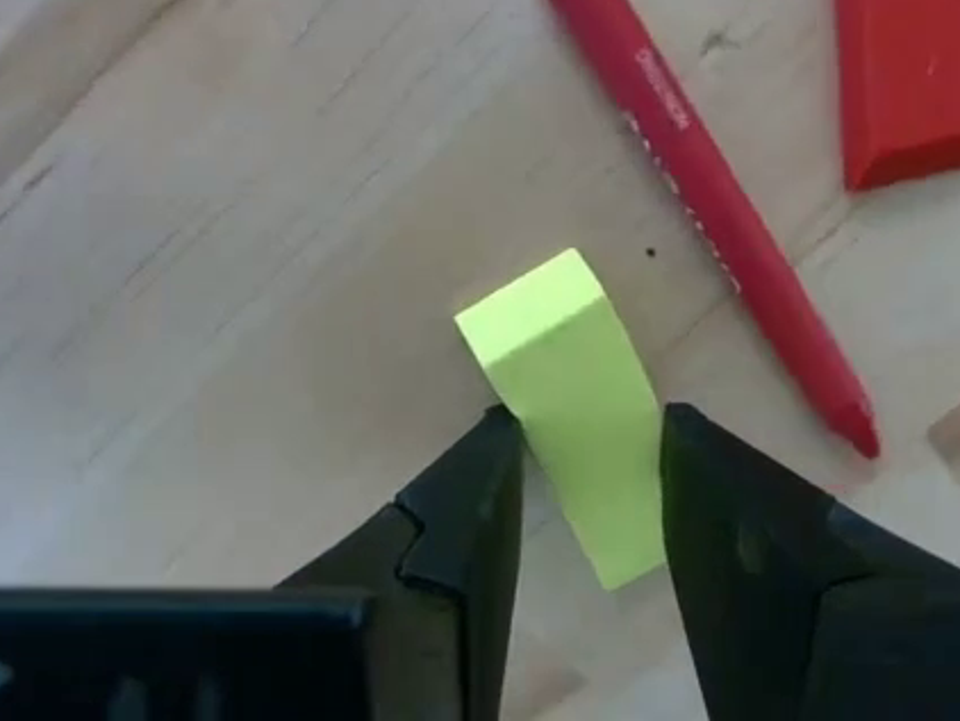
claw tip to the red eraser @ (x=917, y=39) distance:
67 mm
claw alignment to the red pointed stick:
right 12 mm, then up 38 mm
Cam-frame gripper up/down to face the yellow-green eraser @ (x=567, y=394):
up
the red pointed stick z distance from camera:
89 mm
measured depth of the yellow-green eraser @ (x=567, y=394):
90 mm
